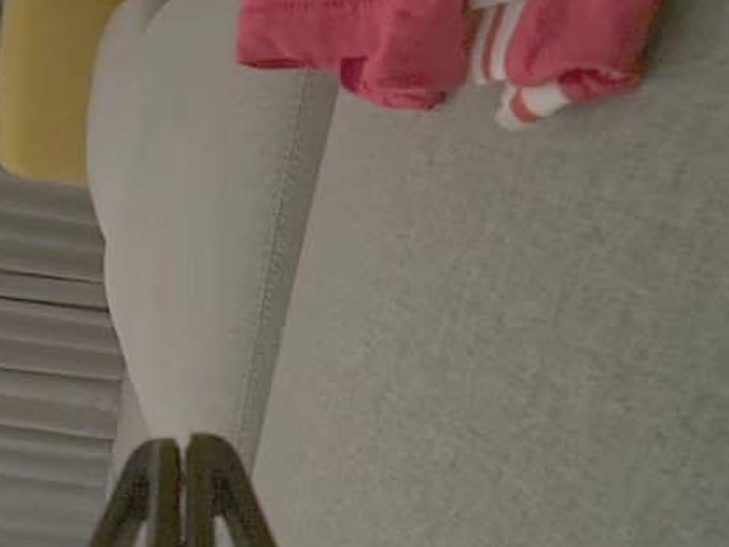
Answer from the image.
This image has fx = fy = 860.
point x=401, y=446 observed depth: 251 millimeters
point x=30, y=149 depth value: 2713 millimeters
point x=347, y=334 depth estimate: 309 millimeters
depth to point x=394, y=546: 243 millimeters
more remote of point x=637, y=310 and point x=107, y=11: point x=107, y=11
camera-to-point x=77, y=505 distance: 3830 millimeters
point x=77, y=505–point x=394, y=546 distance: 3963 millimeters
